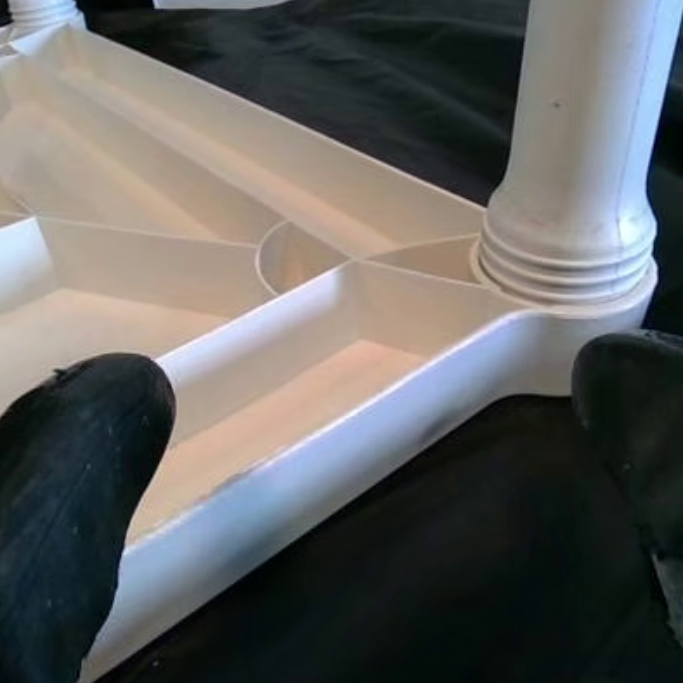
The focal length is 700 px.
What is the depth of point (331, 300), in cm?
20.6
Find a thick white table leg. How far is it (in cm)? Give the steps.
Position in the image: (569, 227)
Edges: (520, 81), (661, 102)
Size in the image = √((661 − 520)² + (102 − 81)²) = 143 px
Physical size ≈ 3.3 cm
Distance = focal length × physical size / size in the image = 700 × 3.3 / 143 = 16.2 cm
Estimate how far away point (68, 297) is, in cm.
24.9
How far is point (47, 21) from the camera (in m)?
0.484
